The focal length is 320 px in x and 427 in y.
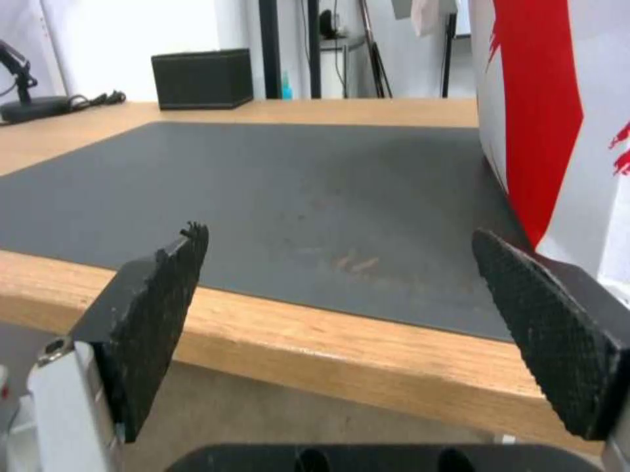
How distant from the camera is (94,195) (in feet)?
1.216

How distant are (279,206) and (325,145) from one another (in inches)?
6.74

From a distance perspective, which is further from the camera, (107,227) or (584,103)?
(107,227)

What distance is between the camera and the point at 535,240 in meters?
0.202

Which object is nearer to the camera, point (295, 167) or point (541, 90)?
point (541, 90)

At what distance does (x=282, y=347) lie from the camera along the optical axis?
19.3 centimetres

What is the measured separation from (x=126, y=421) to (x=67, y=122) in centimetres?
86.8

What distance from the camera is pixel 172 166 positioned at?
43.6cm

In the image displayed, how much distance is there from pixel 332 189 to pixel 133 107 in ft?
2.422

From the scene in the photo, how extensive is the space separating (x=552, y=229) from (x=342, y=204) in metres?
0.173

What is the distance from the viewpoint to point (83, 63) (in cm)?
92.9

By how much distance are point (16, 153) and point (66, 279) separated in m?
0.448

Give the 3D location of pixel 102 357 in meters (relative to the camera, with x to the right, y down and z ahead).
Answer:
(-0.047, 0.021, 0.070)

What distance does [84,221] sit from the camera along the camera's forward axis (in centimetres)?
32.1

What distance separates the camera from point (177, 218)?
0.312 metres

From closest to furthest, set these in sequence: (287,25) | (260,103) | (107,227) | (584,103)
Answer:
(584,103) → (107,227) → (260,103) → (287,25)

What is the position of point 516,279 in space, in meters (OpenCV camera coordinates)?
(0.064, 0.011, 0.101)

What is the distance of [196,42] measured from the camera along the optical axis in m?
0.829

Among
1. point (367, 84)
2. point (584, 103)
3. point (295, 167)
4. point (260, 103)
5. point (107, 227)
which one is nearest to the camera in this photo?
point (584, 103)

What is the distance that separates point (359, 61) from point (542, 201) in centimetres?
246.6

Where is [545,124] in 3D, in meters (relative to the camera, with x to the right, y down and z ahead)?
(0.130, -0.046, 0.178)

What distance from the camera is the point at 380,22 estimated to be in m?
2.658

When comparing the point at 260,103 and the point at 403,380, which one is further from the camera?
the point at 260,103
